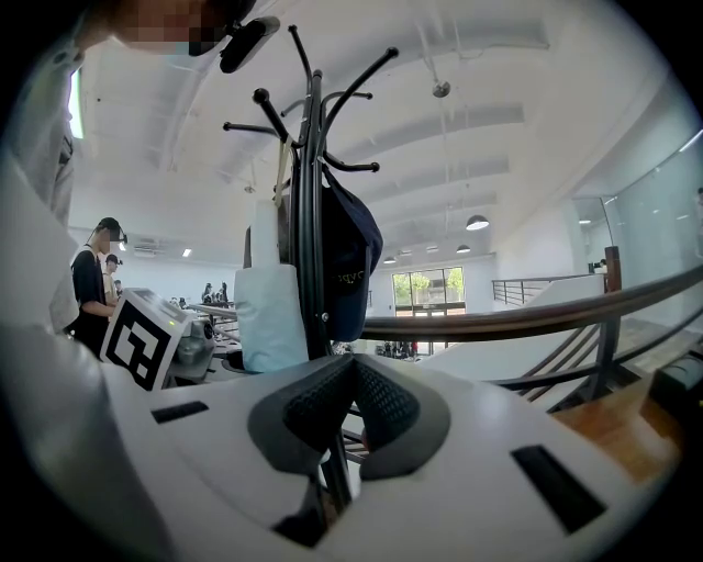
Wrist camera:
the spot at <252, 201> compared to the spot at <258, 231>, nearer: spot at <258, 231>
camera-to-spot at <229, 314> distance (meters): 1.26
estimated 3D distance, the spot at <342, 296> to the spot at <481, 163> (meters): 4.67
